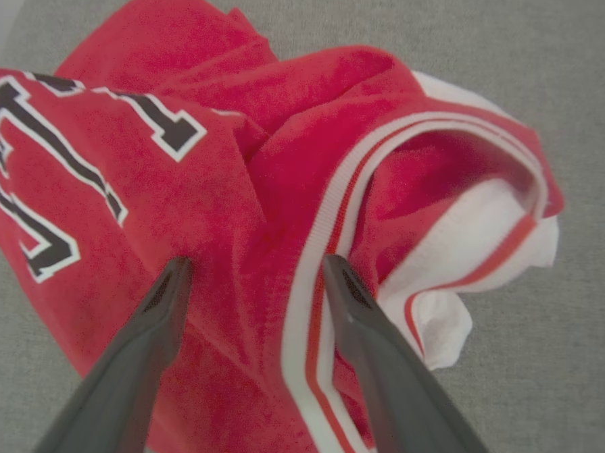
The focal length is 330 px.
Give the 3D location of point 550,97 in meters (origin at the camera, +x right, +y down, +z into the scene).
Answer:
(0.145, -0.076, 0.209)

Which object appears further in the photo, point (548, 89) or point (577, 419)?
point (548, 89)

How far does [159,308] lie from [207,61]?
0.443ft

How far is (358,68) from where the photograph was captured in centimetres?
13.9

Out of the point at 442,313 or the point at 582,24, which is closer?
the point at 442,313

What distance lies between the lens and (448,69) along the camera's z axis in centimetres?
21.0

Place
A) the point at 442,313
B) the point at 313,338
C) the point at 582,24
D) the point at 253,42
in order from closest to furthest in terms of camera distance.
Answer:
1. the point at 313,338
2. the point at 442,313
3. the point at 253,42
4. the point at 582,24

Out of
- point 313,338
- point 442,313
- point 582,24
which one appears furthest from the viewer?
point 582,24

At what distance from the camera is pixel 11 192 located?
0.107 m

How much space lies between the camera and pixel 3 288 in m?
0.168

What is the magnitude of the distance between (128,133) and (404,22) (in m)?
0.194

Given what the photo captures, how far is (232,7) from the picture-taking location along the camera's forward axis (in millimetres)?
218

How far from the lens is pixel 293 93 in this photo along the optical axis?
141 millimetres

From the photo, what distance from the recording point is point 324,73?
140 millimetres

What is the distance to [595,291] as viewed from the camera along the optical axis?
178mm

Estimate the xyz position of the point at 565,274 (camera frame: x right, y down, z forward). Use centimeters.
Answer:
(13.2, 2.4, 17.9)

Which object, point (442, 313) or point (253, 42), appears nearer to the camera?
point (442, 313)

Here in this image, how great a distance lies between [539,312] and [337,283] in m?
0.138

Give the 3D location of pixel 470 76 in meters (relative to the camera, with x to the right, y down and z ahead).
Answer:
(0.099, -0.089, 0.209)

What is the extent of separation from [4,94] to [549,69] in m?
0.285

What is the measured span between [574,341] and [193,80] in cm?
22.5

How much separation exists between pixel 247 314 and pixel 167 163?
56 mm

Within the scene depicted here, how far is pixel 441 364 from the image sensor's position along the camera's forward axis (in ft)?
0.443
